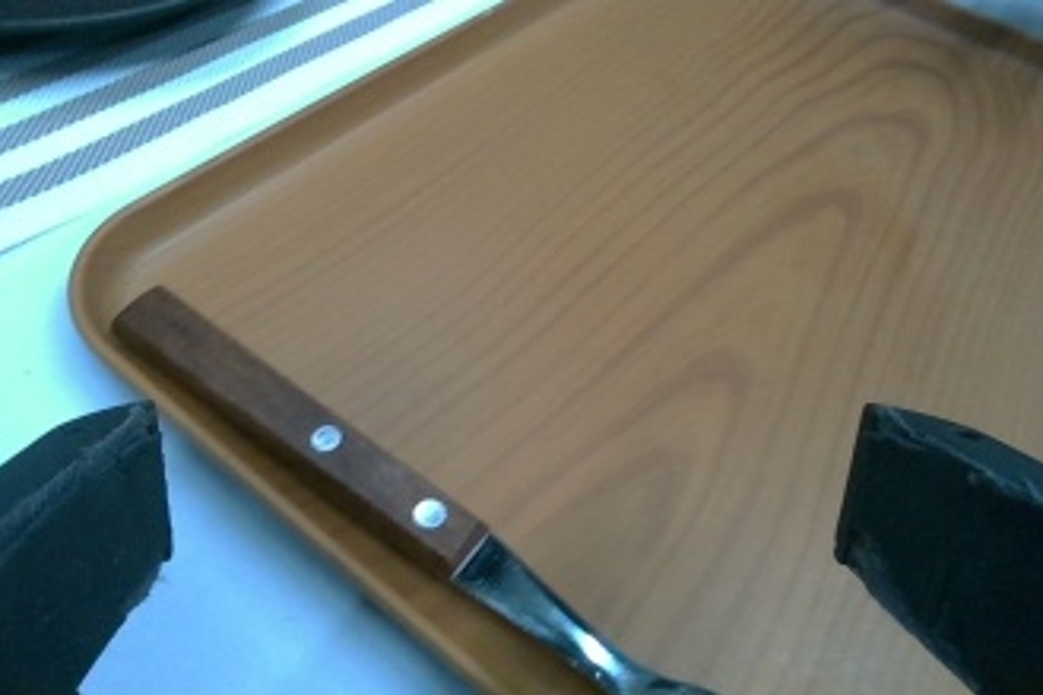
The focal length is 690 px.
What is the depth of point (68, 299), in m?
0.16
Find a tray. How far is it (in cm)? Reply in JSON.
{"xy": [667, 226], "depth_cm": 21.5}
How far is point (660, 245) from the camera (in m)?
0.21
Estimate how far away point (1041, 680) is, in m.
0.06
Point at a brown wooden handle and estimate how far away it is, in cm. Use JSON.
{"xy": [293, 426], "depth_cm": 14.5}
